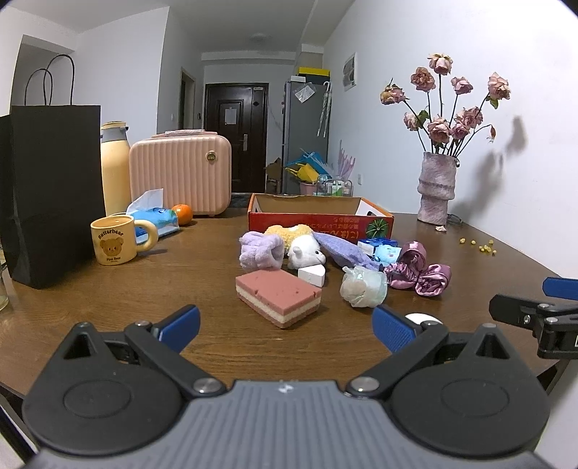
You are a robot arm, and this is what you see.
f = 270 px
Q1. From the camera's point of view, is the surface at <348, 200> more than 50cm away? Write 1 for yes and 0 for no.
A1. 1

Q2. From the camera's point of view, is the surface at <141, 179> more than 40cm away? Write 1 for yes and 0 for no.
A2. 1

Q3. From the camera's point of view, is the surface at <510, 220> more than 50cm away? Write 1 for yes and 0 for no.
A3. 1

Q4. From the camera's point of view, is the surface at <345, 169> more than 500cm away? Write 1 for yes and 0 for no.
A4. 0

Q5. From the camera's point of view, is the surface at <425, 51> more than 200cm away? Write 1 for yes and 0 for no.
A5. 0

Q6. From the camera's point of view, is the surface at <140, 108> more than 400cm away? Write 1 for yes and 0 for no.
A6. 0

